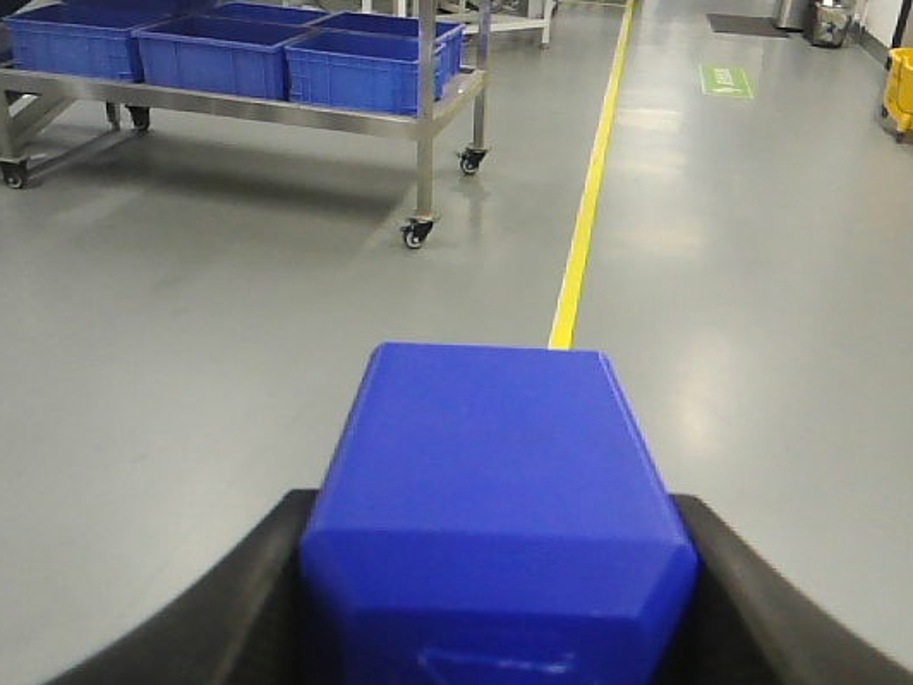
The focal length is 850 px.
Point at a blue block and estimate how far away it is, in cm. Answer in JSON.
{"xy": [495, 546], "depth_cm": 10.2}
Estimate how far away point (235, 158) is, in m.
3.18
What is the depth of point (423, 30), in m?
2.26
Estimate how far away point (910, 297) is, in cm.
250.5
